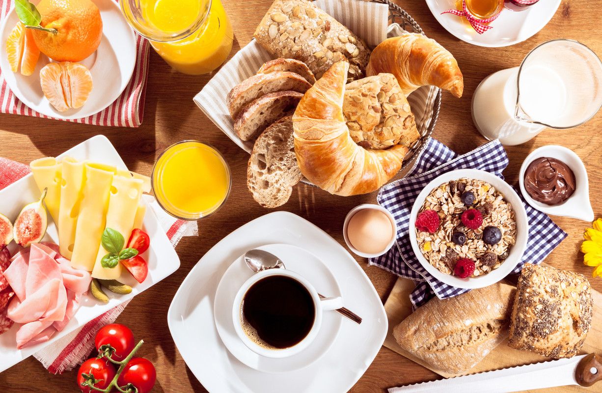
1. the depth at the blue checkered napkin located at <409, 194> (centimeters)? Don't use digits.
Sixty-seven centimetres
2. How far from the white saucer located at <296, 266> is the golden croissant located at <337, 142> (centimeters)? Don't use digits.
Nineteen centimetres
3. Along the viewing direction, how far away is the golden croissant located at <337, 142> (centimeters)? Don't use digits.
Fifty-four centimetres
4. distance the white bowl of muesli located at <468, 228> and the multigrain bread roll located at <458, 328>
Use centimeters. Don't use digits.
Twelve centimetres
5. At what distance from the camera does the multigrain bread roll located at <458, 328> appear (centimeters)? Don't use digits.
Sixty-four centimetres
6. Along the viewing direction, how far away is the metal spoon (centimeters)? Don't use digits.
Sixty-five centimetres
7. How much distance separates the camera from the white saucer located at <296, 266> (centimeters)? Don't use digits.
Sixty-six centimetres
